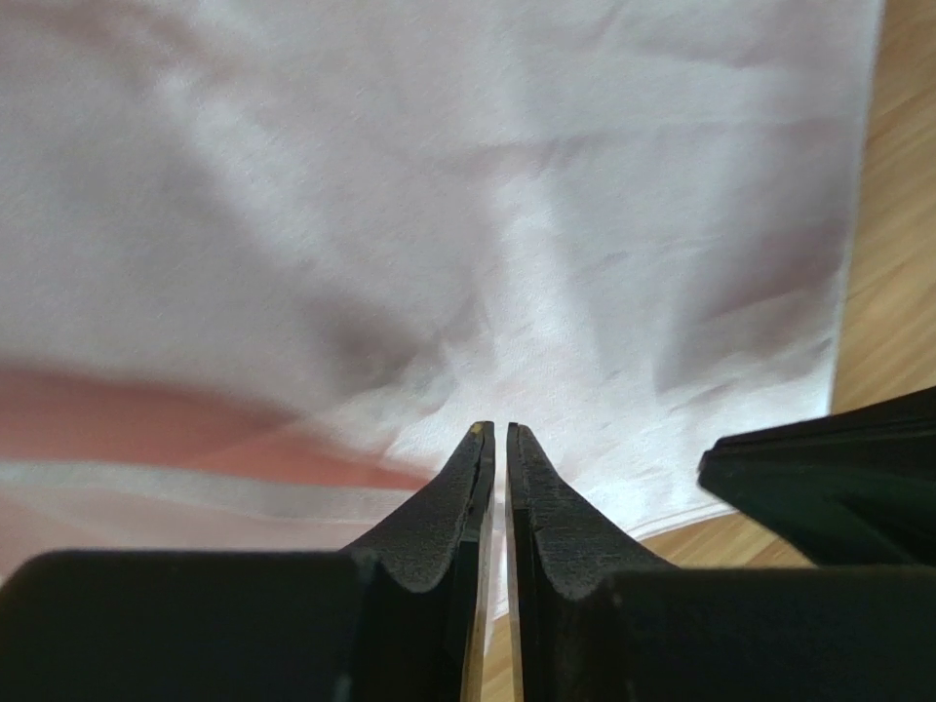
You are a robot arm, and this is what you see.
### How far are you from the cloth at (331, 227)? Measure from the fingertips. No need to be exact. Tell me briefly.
Distance from the fingertips to the cloth: 60mm.

